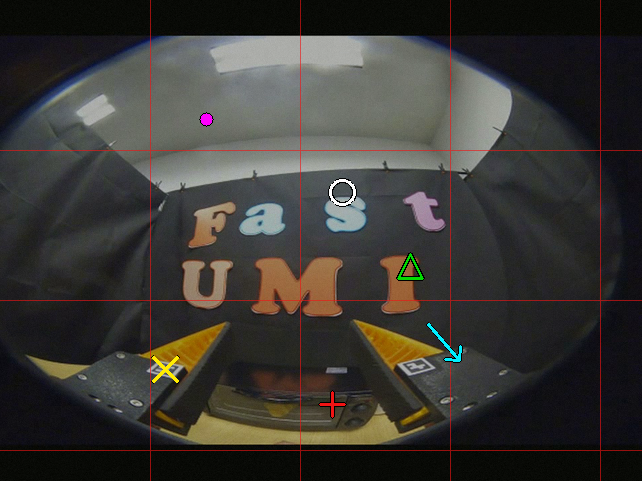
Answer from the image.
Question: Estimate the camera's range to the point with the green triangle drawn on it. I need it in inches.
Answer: Around 35.1 inches.

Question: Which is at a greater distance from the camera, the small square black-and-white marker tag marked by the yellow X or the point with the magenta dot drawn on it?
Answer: The point with the magenta dot drawn on it.

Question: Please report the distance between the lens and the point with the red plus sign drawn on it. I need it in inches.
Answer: Around 13.1 inches.

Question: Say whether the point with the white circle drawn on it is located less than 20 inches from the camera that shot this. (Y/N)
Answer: N.

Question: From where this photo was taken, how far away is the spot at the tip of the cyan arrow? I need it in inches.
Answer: Around 2.7 inches.

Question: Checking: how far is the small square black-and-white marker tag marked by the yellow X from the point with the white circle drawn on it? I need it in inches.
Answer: Around 43.8 inches.

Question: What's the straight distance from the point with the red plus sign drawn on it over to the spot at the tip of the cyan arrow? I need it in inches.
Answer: Around 16.7 inches.

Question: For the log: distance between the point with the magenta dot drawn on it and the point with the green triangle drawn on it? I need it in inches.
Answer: Around 92.0 inches.

